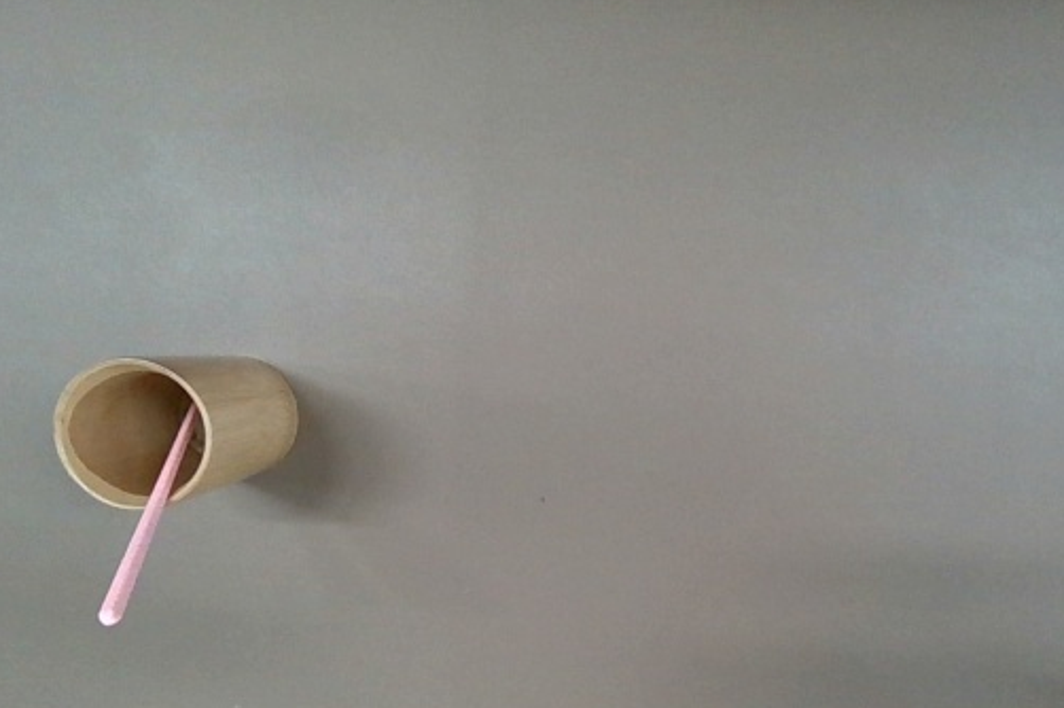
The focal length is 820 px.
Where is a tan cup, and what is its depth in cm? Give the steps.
Pixel: (123, 410)
Endpoints: (55, 435), (295, 429)
Size in the image = √((295 − 55)² + (435 − 429)²) = 240 px
Real size ≈ 13.8 cm
Depth = focal length × real size / size in the image = 820 × 13.8 / 240 = 47.1 cm
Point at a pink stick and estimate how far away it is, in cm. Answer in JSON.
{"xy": [123, 586], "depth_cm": 36.5}
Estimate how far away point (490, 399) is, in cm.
53.8
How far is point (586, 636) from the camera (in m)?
0.56
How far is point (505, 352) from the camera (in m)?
0.53
